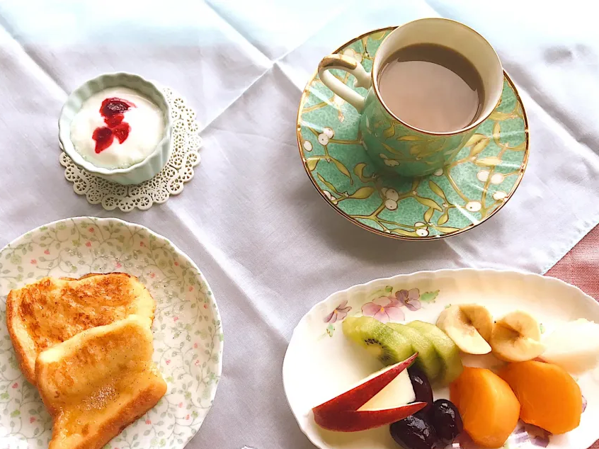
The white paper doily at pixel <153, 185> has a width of 0.085 metres.
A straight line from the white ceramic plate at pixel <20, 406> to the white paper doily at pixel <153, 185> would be 0.164 metres long.
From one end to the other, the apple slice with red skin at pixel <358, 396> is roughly 0.072 metres.
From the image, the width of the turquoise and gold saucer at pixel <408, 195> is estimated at 0.144 metres.
